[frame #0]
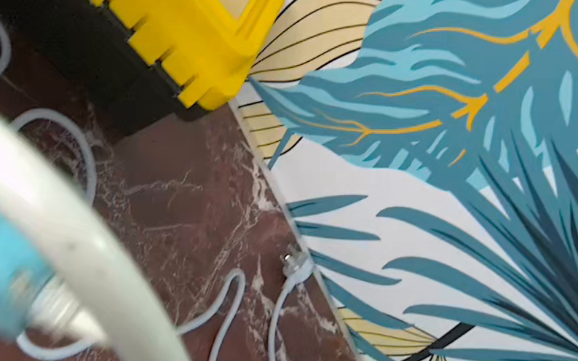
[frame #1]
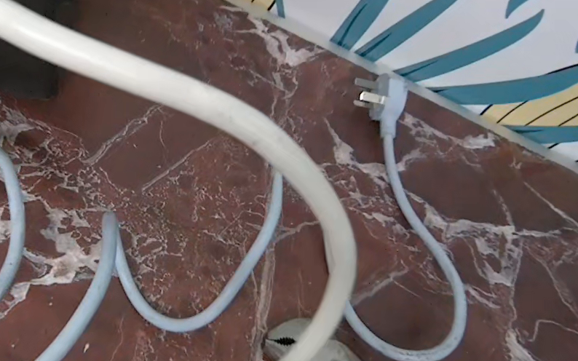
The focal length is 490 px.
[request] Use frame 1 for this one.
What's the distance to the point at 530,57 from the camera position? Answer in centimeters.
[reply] 47.2 cm
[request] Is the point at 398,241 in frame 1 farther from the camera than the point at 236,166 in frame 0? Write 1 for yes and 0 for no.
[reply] 0
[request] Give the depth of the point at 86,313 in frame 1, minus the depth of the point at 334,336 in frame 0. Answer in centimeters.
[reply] -40.4 cm
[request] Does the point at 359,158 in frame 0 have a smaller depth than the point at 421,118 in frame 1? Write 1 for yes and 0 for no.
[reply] 0
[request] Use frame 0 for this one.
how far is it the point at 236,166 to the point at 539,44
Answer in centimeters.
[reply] 32.2 cm
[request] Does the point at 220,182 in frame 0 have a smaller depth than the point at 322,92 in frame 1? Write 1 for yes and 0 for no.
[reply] 0
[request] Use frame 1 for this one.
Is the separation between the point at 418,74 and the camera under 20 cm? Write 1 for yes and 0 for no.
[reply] 0
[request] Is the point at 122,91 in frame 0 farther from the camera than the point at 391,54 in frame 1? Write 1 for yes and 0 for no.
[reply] 0
